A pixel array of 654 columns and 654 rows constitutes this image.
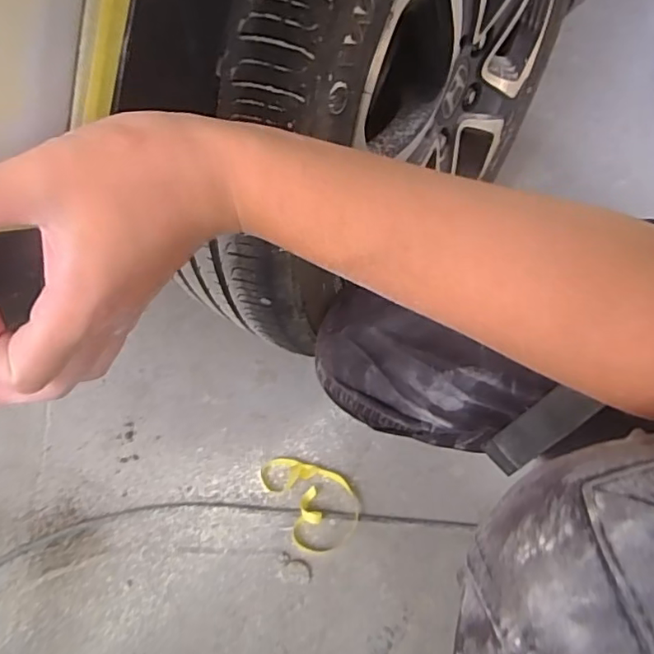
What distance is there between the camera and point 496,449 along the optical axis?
453 mm

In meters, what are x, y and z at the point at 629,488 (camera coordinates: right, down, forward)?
(0.092, 0.049, 0.171)

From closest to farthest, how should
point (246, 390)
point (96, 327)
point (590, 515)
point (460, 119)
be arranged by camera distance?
point (590, 515)
point (96, 327)
point (460, 119)
point (246, 390)

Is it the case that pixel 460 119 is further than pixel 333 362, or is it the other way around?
pixel 460 119

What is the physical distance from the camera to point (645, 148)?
1.145 meters

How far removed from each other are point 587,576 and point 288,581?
484 mm

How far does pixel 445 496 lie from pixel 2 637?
0.476m

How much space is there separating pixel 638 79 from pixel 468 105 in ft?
3.098

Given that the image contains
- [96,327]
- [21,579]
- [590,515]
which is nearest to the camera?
[590,515]

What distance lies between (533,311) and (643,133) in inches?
46.53

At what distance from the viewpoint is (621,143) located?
45.52 inches

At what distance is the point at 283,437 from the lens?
68.8cm

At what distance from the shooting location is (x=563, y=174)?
1068 mm

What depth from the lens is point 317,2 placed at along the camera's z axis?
32.9cm

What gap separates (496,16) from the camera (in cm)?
57.9

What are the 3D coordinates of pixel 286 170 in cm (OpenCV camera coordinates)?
(-1.6, -6.3, 22.5)

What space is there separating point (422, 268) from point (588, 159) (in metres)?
1.044

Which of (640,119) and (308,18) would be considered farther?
(640,119)

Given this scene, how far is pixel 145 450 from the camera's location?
66.7 centimetres

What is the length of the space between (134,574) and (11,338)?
1.452 feet

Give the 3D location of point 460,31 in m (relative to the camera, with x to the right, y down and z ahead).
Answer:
(0.126, -0.281, 0.532)

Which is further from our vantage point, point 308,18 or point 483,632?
point 308,18

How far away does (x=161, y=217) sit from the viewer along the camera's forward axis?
216mm
